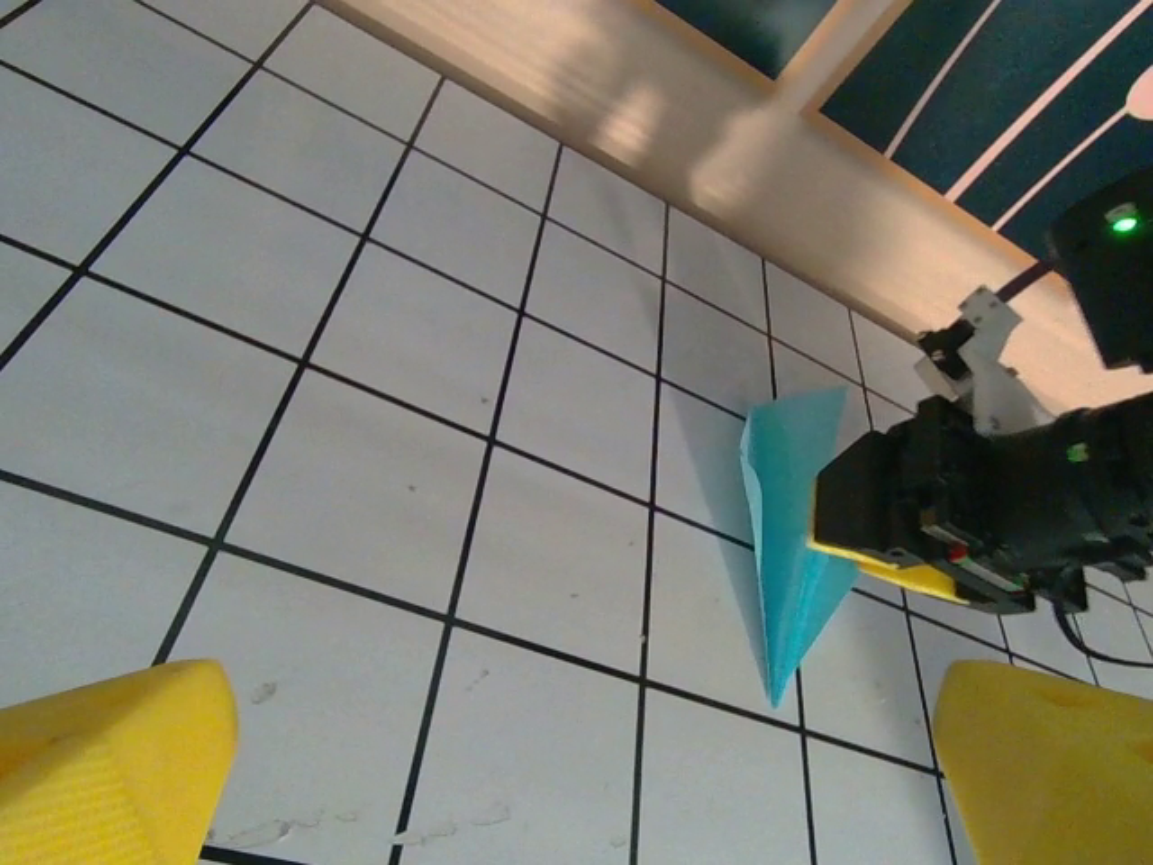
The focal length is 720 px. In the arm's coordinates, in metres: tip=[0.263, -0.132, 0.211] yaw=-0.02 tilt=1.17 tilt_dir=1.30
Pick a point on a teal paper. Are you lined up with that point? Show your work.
Teal paper: at (789, 433)
Where the gripper would land if it went straight down: (273, 853)
Error right in the image ≈ 0.258 m
Error up in the image ≈ 0.253 m
Image right, in the arm's axes = (cos(yaw), sin(yaw)) = (cos(-0.02), sin(-0.02)) = (1.000, -0.020)
Image up, in the arm's axes = (-sin(yaw), cos(yaw)) = (0.020, 1.000)
Move = error right × image right + error up × image up = 0.258 × (1.000, -0.020) + 0.253 × (0.020, 1.000) = (0.263, 0.248) m
New position = tip + move = (0.263, -0.132) + (0.263, 0.248) = (0.526, 0.116) m
Distance to move = √(0.263² + 0.248²) = 0.361 m
Lined up (within 0.02 m)? 0.361 ≥ 0.02, so no
